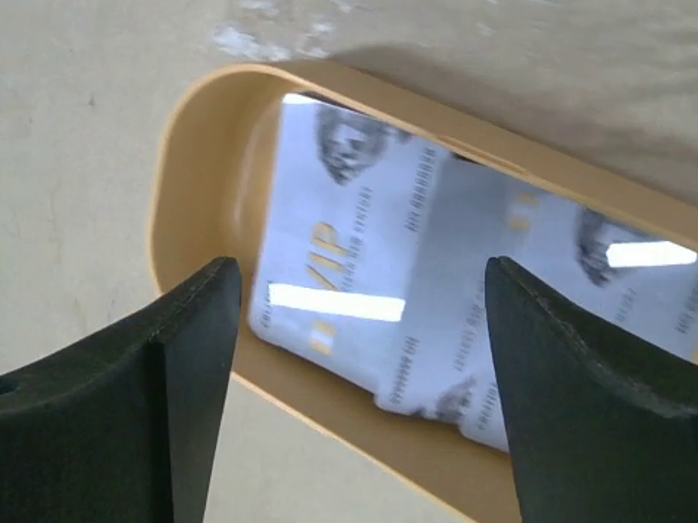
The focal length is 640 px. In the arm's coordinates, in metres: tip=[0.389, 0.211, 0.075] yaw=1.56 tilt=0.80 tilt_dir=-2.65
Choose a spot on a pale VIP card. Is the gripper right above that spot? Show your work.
Pale VIP card: at (354, 178)
Where the gripper would land: (417, 234)
Offset right in the image: about -0.020 m
Offset up in the image: about 0.014 m
Image right, in the arm's axes = (cos(yaw), sin(yaw)) = (cos(1.56), sin(1.56)) = (0.011, 1.000)
Image up, in the arm's axes = (-sin(yaw), cos(yaw)) = (-1.000, 0.011)
Move = offset right * image right + offset up * image up = -0.020 * (0.011, 1.000) + 0.014 * (-1.000, 0.011) = (-0.014, -0.020) m
Goal = tip + move = (0.389, 0.211) + (-0.014, -0.020) = (0.375, 0.191) m
Distance to move = sqrt((-0.014)^2 + (-0.020)^2) = 0.024 m
Lined up (within 0.02 m)? 0.024 >= 0.02, so no
